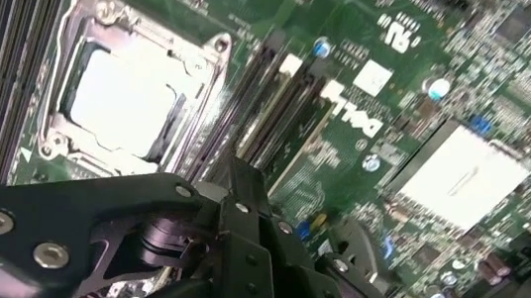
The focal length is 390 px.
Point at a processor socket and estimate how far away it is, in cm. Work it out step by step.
Location: (133, 89)
Edge pixels: (57, 52), (202, 123)
Span in the image = √((202 − 57)² + (123 − 52)²) = 161 px
Real span ≈ 7.5 cm
Depth = focal length × real span / span in the image = 390 × 7.5 / 161 = 18.2 cm
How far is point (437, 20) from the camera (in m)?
0.16
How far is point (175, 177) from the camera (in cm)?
12.4
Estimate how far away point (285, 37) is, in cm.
15.8
